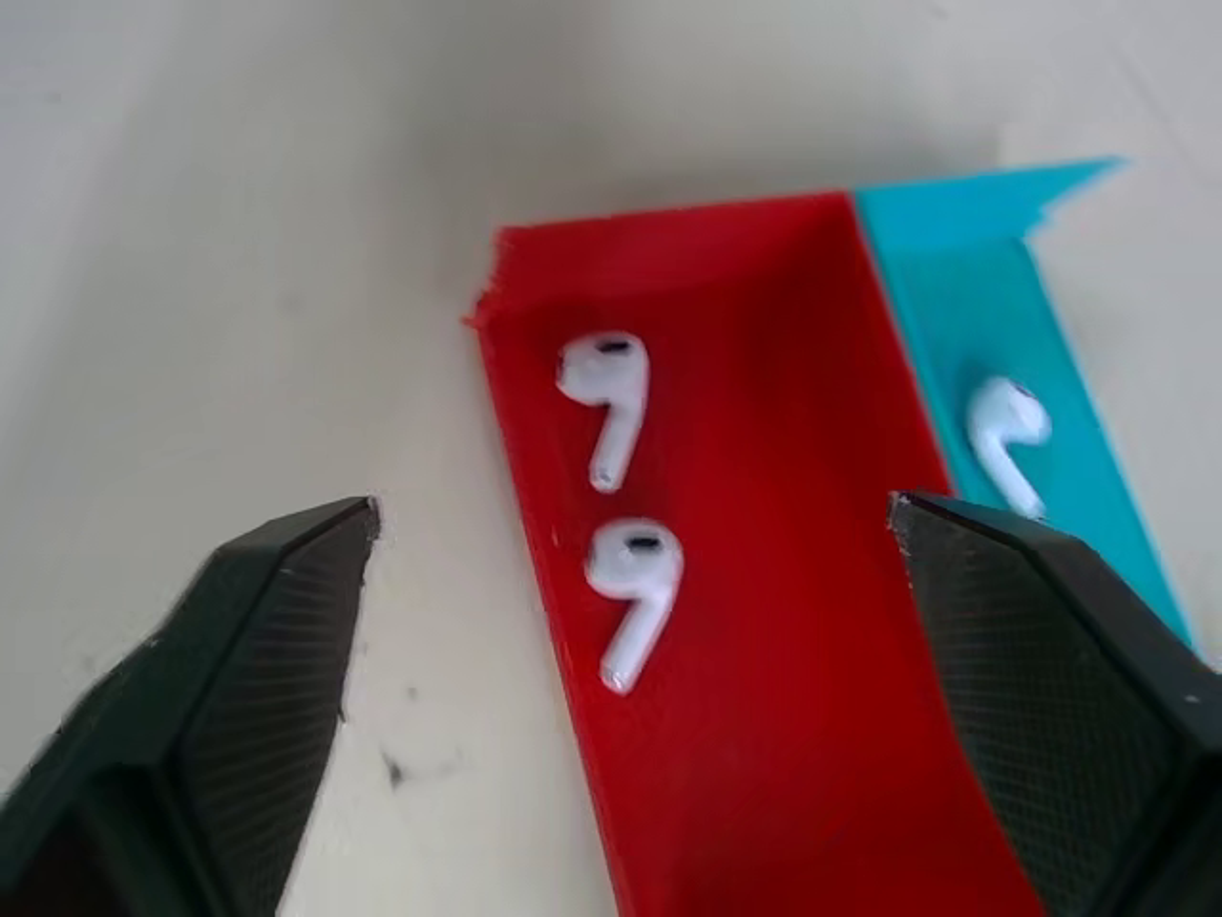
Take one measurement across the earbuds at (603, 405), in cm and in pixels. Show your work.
Physical size ~ 3.7 cm
Edge pixels: (603, 333), (603, 491)
Size in pixels = 491 - 333 = 158 px
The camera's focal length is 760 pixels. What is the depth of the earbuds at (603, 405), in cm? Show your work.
Depth = focal length * physical size / size in pixels = 760 * 3.7 / 158 = 17.8 cm
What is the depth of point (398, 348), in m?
0.17
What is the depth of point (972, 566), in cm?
8.4
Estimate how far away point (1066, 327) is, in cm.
19.7
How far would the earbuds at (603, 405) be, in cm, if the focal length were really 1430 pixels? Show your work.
Depth = focal length * physical size / size in pixels = 1430 * 3.7 / 158 = 33.5 cm
